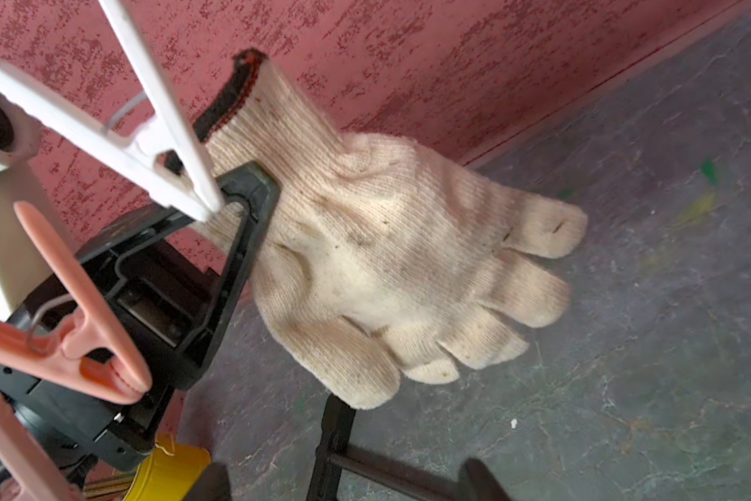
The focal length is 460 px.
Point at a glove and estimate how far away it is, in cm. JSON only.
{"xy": [391, 278], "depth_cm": 19.4}
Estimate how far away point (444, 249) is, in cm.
19.9
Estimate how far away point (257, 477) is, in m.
0.62
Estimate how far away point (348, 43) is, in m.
0.47
